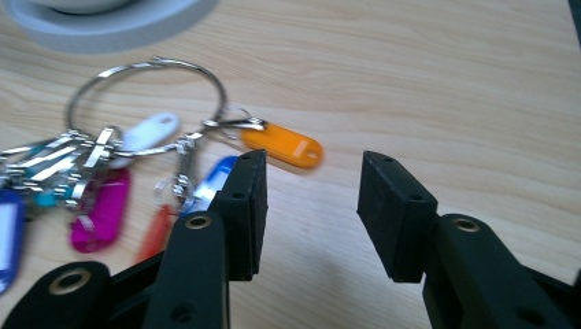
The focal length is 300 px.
From the viewpoint of this photo, pixel column 233, row 158 is 158 millimetres away.
The depth of the orange tag located at column 284, row 144 is 161 millimetres.
Along the camera's viewing axis, pixel column 513, row 145 is 170 millimetres out.
The camera is separated from pixel column 91, row 195 by 140 millimetres.
Measured from the camera, the closer of pixel column 374, row 215 and pixel column 455, row 84 is pixel column 374, row 215.
Pixel column 328, row 55 appears at a camera distance of 212 millimetres.
